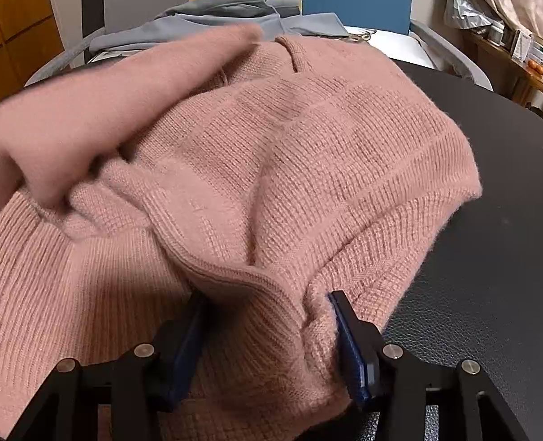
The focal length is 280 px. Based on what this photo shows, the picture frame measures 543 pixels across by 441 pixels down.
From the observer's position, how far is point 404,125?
13.6cm

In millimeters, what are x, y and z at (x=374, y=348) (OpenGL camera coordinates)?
(33, -41, -77)

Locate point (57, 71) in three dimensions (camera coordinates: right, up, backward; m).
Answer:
(-0.620, 0.439, -0.534)

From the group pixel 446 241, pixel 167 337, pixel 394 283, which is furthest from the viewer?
pixel 446 241

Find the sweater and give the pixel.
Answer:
(267, 162)

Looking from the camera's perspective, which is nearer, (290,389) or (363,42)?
(290,389)

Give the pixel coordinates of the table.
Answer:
[536,225]

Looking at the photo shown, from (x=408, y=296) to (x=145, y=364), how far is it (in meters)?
0.142

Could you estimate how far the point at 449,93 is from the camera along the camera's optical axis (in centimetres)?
30.4

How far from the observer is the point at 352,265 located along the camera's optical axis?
0.114m

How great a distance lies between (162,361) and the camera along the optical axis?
7.0 cm

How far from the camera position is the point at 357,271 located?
4.46 inches

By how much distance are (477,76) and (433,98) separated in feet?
1.312

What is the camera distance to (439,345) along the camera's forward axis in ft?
0.413

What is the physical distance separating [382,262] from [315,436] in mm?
90

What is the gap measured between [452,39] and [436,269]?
132.5 cm

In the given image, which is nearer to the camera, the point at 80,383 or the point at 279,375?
the point at 80,383

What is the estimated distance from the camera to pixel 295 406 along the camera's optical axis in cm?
8.5

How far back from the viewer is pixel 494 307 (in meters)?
0.135
